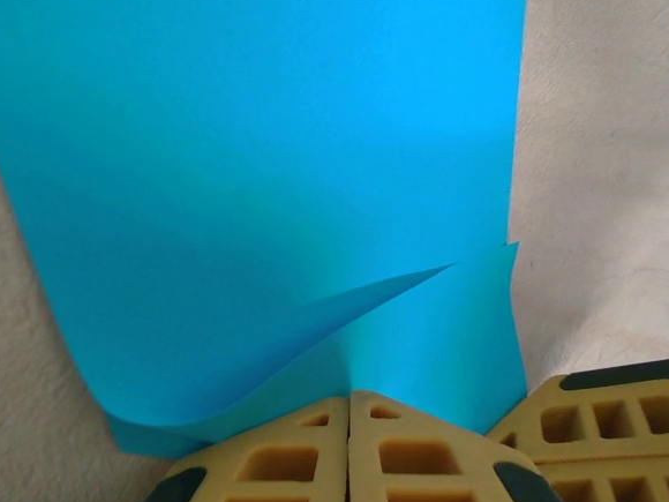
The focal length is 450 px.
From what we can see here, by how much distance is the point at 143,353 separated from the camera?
64 millimetres

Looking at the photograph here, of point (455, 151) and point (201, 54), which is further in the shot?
point (455, 151)

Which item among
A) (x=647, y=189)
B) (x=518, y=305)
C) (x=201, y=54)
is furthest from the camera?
(x=647, y=189)

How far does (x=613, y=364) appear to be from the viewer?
223 mm

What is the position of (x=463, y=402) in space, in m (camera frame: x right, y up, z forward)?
(0.036, -0.043, 0.126)

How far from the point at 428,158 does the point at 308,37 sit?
0.037 metres

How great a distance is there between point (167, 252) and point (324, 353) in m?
0.037

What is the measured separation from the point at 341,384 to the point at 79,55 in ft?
0.233

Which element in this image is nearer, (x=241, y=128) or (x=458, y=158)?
(x=241, y=128)

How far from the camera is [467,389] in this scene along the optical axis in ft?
0.413

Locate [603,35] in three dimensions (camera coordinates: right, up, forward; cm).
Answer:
(8.0, 6.4, 13.0)

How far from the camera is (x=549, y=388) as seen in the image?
12.5 cm

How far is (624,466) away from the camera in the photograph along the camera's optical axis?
0.333 ft

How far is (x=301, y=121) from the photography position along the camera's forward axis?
0.073 m

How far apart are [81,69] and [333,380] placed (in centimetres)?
6.7

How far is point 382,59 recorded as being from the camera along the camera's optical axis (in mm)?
81

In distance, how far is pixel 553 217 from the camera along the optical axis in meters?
0.137

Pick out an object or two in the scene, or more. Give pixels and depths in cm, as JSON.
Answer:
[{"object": "paper", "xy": [265, 148], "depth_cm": 7.0}]
